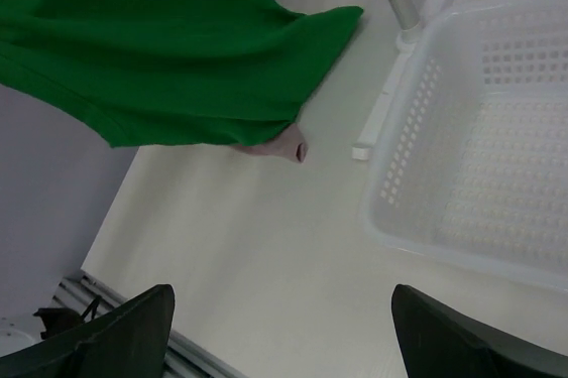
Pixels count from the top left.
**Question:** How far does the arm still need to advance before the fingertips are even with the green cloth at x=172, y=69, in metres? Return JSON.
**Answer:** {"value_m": 0.352}

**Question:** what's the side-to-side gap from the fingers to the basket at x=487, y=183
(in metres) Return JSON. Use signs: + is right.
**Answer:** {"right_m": 0.219}

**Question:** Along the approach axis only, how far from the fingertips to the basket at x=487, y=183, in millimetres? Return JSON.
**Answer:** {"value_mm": 235}

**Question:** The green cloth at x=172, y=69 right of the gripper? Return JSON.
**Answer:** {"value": false}

